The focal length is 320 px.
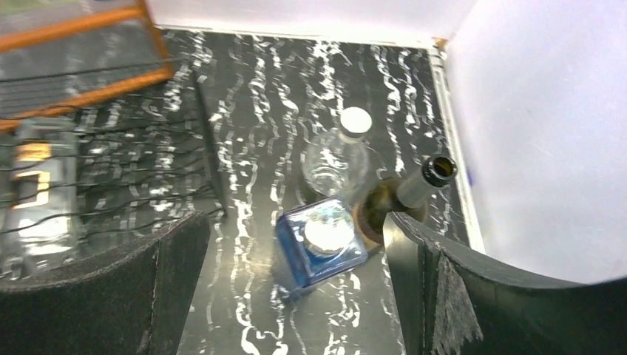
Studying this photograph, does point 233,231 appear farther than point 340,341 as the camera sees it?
Yes

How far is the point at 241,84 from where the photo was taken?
0.63m

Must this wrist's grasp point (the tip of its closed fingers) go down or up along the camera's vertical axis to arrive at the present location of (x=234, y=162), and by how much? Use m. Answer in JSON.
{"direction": "up", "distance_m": 0.050}

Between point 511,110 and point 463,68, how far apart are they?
7.51 inches

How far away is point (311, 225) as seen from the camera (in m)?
0.21

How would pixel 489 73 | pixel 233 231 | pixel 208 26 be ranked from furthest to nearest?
pixel 208 26 → pixel 489 73 → pixel 233 231

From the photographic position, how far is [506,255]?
1.793 ft

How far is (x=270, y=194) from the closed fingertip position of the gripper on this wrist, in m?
0.41

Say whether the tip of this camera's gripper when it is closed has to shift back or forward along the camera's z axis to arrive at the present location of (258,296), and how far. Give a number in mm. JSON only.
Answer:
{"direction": "forward", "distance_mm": 334}

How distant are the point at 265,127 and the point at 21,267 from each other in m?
0.42

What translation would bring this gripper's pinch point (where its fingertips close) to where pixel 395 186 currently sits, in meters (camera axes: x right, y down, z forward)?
(0.097, -0.011, 0.198)

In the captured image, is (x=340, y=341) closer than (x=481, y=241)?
Yes

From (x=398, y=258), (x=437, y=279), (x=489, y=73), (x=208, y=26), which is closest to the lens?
(x=437, y=279)

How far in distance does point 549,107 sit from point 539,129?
1.35 inches

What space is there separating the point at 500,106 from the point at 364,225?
38.1cm

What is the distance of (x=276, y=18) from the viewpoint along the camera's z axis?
0.67 metres

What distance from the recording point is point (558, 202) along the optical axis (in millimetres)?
446

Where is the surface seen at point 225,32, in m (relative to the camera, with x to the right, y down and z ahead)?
(-0.188, -0.312, 0.673)

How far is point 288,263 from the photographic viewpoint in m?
0.27

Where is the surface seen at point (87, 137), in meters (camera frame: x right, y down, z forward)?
(-0.386, -0.074, 0.542)

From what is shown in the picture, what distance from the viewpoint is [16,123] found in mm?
519

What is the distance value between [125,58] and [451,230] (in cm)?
69.1

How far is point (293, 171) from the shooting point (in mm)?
571

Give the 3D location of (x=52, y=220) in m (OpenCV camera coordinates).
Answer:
(-0.342, 0.052, 0.414)

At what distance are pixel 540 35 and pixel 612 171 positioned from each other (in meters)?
0.24

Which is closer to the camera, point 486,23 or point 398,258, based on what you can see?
point 398,258

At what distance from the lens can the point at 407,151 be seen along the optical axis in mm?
621
